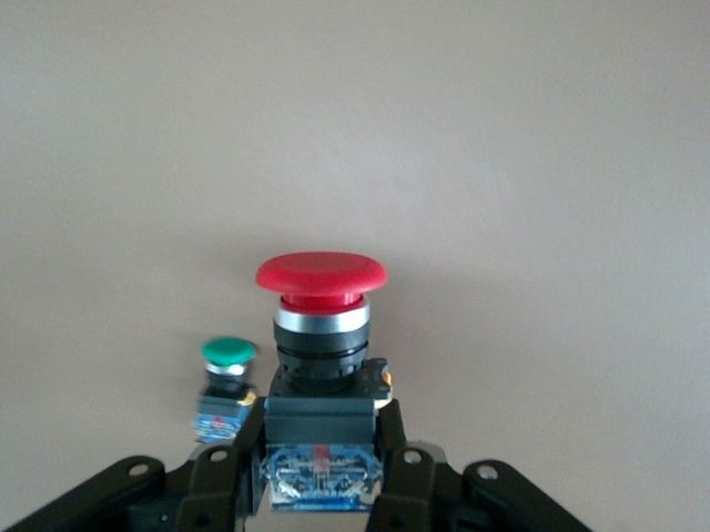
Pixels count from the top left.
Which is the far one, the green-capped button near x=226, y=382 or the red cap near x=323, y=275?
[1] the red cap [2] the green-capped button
2
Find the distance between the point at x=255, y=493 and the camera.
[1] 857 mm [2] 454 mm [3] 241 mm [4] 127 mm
4
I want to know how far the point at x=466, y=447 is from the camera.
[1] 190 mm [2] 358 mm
2
